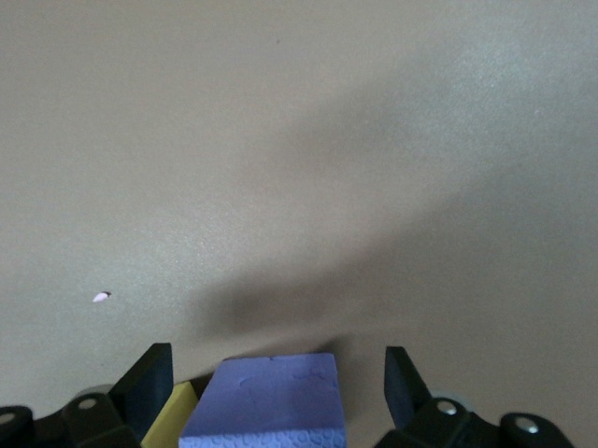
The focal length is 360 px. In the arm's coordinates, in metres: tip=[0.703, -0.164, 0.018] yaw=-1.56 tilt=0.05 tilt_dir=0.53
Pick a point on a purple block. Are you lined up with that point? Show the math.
Purple block: at (281, 400)
Where the gripper would land: (283, 346)
Error right in the image ≈ 0.002 m
Error up in the image ≈ -0.006 m
Image right, in the arm's axes = (cos(yaw), sin(yaw)) = (cos(-1.56), sin(-1.56)) = (0.011, -1.000)
Image up, in the arm's axes = (-sin(yaw), cos(yaw)) = (1.000, 0.011)
Move = error right · image right + error up · image up = 0.002 · (0.011, -1.000) + (-0.006) · (1.000, 0.011) = (-0.006, -0.002) m
New position = tip + move = (0.703, -0.164) + (-0.006, -0.002) = (0.697, -0.166) m
Distance to move = √((-0.006)² + (-0.002)²) = 0.006 m
Lined up (within 0.02 m)? 0.006 < 0.02, so yes
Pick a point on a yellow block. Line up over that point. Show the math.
Yellow block: at (164, 431)
Where the gripper would land: (283, 346)
Error right in the image ≈ -0.049 m
Error up in the image ≈ -0.022 m
Image right, in the arm's axes = (cos(yaw), sin(yaw)) = (cos(-1.56), sin(-1.56)) = (0.011, -1.000)
Image up, in the arm's axes = (-sin(yaw), cos(yaw)) = (1.000, 0.011)
Move = error right · image right + error up · image up = -0.049 · (0.011, -1.000) + (-0.022) · (1.000, 0.011) = (-0.023, 0.049) m
New position = tip + move = (0.703, -0.164) + (-0.023, 0.049) = (0.680, -0.115) m
Distance to move = √((-0.023)² + 0.049²) = 0.054 m
Lined up already (within 0.02 m)? 0.054 ≥ 0.02, so no
